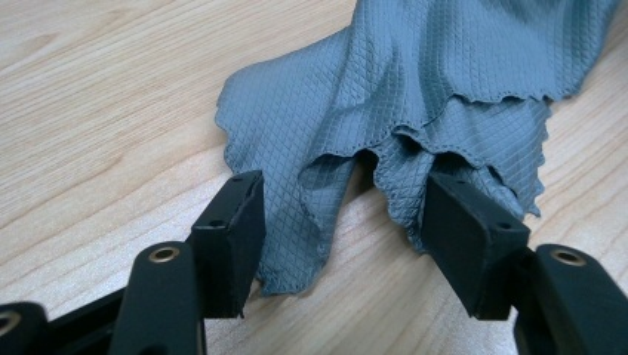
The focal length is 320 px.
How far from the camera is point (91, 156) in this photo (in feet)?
0.41

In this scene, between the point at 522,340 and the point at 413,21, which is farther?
the point at 413,21

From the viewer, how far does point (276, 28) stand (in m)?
0.16

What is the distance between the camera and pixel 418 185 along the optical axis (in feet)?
0.29

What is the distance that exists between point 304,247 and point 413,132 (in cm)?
4.4

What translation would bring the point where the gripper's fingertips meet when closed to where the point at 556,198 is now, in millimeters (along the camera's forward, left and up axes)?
(2, -77, -1)

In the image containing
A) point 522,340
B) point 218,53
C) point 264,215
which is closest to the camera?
point 522,340

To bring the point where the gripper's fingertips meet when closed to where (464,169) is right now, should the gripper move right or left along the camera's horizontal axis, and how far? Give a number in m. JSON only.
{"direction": "right", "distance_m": 0.033}

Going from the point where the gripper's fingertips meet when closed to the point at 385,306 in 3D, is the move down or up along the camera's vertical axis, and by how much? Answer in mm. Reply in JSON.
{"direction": "down", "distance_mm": 32}

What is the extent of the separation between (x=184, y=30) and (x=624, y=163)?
0.666 ft

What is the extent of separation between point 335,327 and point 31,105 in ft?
0.50

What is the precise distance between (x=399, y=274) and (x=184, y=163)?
0.09 m

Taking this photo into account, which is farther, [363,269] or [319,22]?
[319,22]

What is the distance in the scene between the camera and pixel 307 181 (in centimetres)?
9.4

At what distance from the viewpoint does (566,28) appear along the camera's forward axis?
0.14 metres

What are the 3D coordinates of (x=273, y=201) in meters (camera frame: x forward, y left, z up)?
(0.096, 0.012, -0.007)

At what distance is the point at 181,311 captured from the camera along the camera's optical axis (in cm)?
5.1

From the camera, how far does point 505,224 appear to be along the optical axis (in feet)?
0.21

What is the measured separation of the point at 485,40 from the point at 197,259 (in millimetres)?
121

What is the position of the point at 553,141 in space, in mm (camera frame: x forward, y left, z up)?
(128, -97, 15)

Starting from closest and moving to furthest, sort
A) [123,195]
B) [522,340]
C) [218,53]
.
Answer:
[522,340] → [123,195] → [218,53]

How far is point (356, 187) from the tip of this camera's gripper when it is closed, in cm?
0.8

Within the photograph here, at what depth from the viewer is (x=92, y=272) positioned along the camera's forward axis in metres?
0.10

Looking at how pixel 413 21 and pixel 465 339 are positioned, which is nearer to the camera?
pixel 465 339

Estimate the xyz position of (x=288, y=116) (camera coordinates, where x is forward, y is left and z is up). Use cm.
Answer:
(10.5, 0.8, 2.0)

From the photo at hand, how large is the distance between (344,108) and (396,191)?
0.03 metres

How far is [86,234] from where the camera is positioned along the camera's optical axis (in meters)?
0.11
